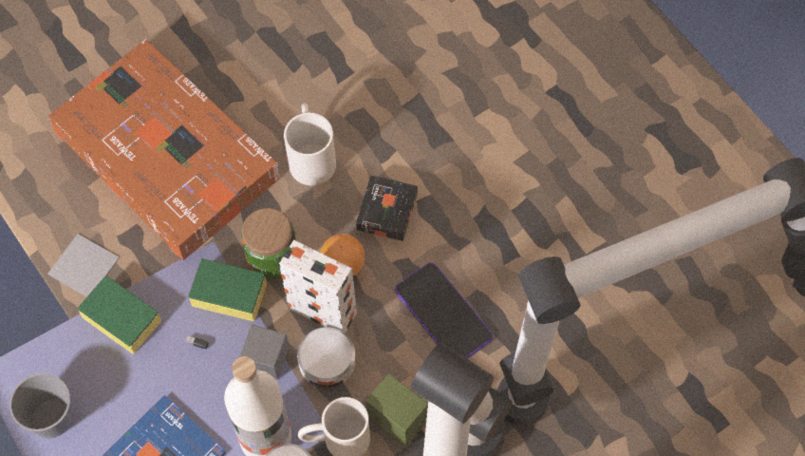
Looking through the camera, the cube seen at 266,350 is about 2.26 meters away.
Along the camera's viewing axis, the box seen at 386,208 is 2.38 meters out.
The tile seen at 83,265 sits 2.38 meters from the camera.
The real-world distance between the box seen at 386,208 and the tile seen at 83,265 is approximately 0.47 meters.
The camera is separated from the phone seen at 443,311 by 2.33 meters.
